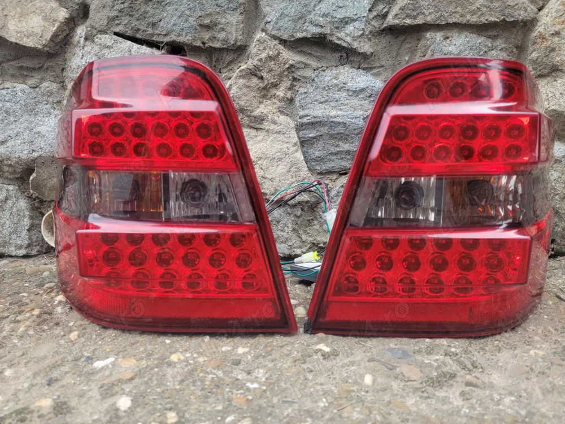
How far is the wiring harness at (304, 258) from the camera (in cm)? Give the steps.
Endpoints: (302, 181), (301, 279)
Actual size ≈ 20.3 cm
Size in the image = √((302 - 301)² + (279 - 181)²) = 98 px
Focal length ≈ 390 px
Depth = focal length · actual size / size in the image = 390 · 20.3 / 98 = 80.8 cm
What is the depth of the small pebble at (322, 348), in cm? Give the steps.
Endpoints: (315, 345), (330, 351)
Actual size ≈ 2.1 cm
Size in the image = √((330 - 315)² + (351 - 345)²) = 16 px
Depth = focal length · actual size / size in the image = 390 · 2.1 / 16 = 51.2 cm
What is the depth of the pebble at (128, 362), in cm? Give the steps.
Endpoints: (118, 363), (137, 361)
Actual size ≈ 2.4 cm
Size in the image = √((137 - 118)² + (363 - 361)²) = 19 px
Depth = focal length · actual size / size in the image = 390 · 2.4 / 19 = 49.3 cm
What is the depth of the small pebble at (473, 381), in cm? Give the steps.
Endpoints: (464, 380), (482, 383)
Actual size ≈ 2.2 cm
Size in the image = √((482 - 464)² + (383 - 380)²) = 18 px
Depth = focal length · actual size / size in the image = 390 · 2.2 / 18 = 47.7 cm
